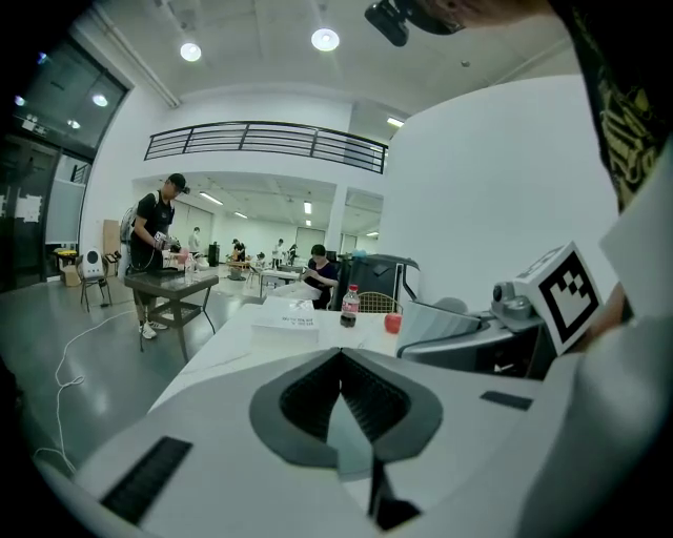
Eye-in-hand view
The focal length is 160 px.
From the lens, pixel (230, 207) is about 186.4 in away.
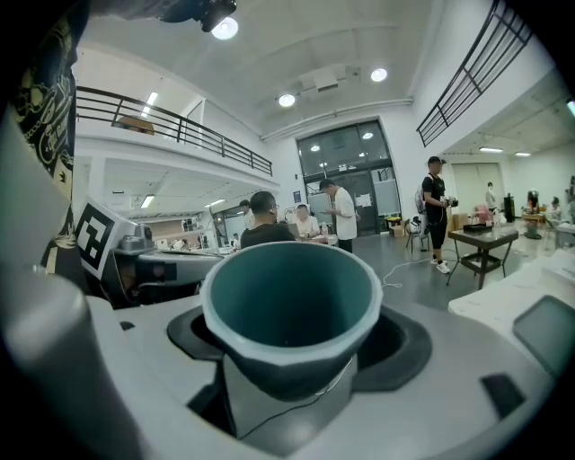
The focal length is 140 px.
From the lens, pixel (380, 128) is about 161.3 in away.
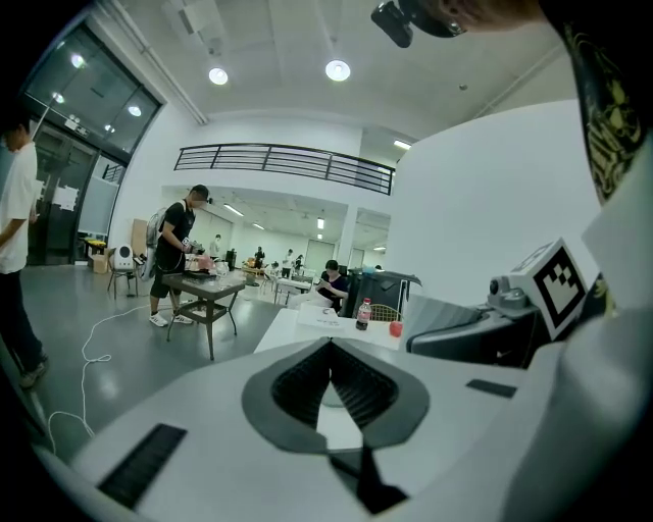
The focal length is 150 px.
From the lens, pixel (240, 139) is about 125.1 in away.
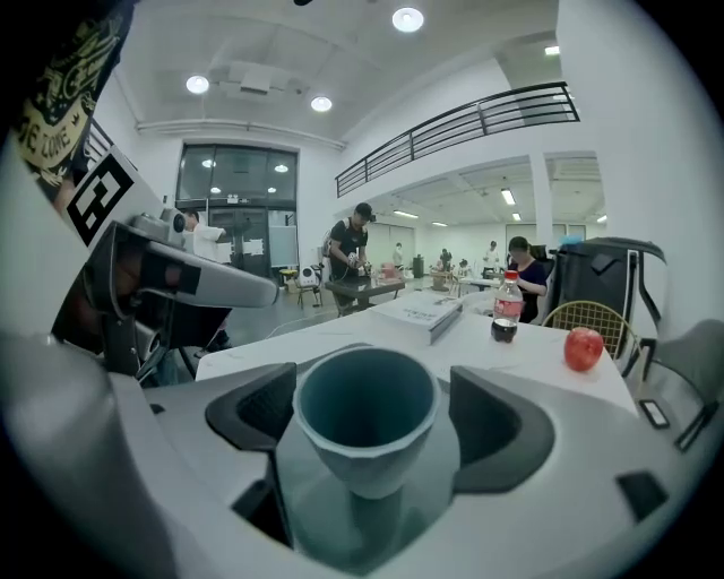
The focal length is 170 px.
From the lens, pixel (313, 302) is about 139.0 in away.
